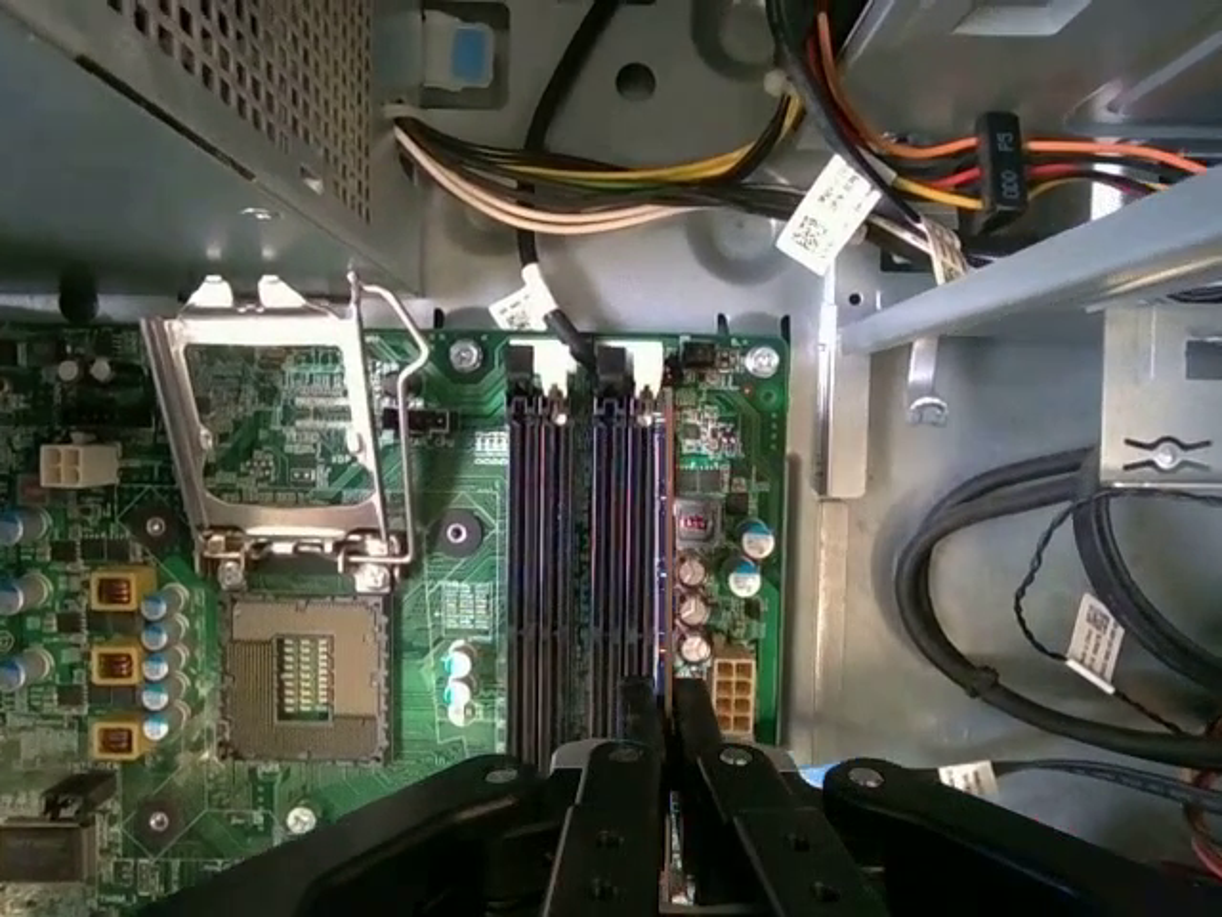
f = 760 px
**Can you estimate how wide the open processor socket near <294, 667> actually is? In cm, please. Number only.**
4.0

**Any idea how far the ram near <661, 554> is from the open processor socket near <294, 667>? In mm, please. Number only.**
96

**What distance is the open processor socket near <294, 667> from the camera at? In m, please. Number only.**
0.187

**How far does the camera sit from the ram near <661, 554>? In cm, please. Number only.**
18.0

